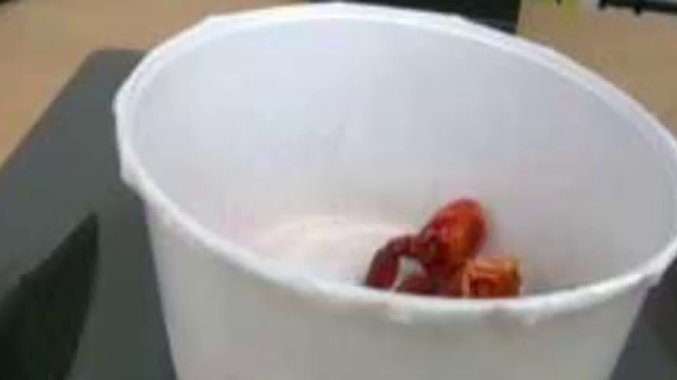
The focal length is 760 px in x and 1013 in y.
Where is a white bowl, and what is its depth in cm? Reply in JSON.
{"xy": [290, 139], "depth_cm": 42.1}
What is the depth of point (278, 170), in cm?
42.2
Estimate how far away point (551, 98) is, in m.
0.381
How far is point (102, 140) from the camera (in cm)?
50.2
